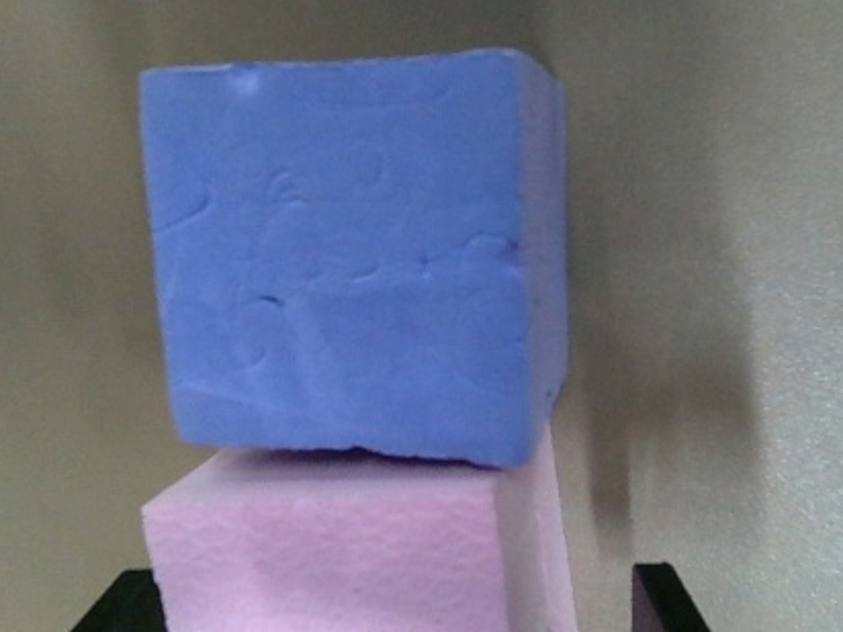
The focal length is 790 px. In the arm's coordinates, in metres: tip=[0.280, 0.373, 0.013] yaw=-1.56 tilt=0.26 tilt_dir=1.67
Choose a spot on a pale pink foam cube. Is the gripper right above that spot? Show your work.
Pale pink foam cube: pixel (357, 624)
Where the gripper would land: (400, 575)
Error right in the picture ~ 0.006 m (measured parallel to the ground, though from here the point appears left of the landing spot)
Error up in the picture ~ 0.012 m (measured parallel to the ground, though from here the point appears below the landing spot)
Picture right, in the arm's axes = (cos(yaw), sin(yaw)) = (cos(-1.56), sin(-1.56)) = (0.011, -1.000)
Picture up, in the arm's axes = (-sin(yaw), cos(yaw)) = (1.000, 0.011)
Move = error right * picture right + error up * picture up = 0.006 * (0.011, -1.000) + 0.012 * (1.000, 0.011) = (0.012, -0.006) m
Target = tip + move = (0.280, 0.373) + (0.012, -0.006) = (0.292, 0.367) m
Length of the move = sqrt(0.012**2 + (-0.006)**2) = 0.013 m
Lined up (within 0.02 m)? 0.013 < 0.02, so yes
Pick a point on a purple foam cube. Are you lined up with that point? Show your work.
Purple foam cube: pixel (346, 275)
Where the gripper would land: (400, 575)
Error right in the picture ~ 0.006 m (measured parallel to the ground, though from here the point appears left of the landing spot)
Error up in the picture ~ 0.067 m
Picture right, in the arm's axes = (cos(yaw), sin(yaw)) = (cos(-1.56), sin(-1.56)) = (0.011, -1.000)
Picture up, in the arm's axes = (-sin(yaw), cos(yaw)) = (1.000, 0.011)
Move = error right * picture right + error up * picture up = 0.006 * (0.011, -1.000) + 0.067 * (1.000, 0.011) = (0.067, -0.005) m
Target = tip + move = (0.280, 0.373) + (0.067, -0.005) = (0.347, 0.368) m
Length of the move = sqrt(0.067**2 + (-0.005)**2) = 0.067 m
Lined up (within 0.02 m)? 0.067 >= 0.02, so no
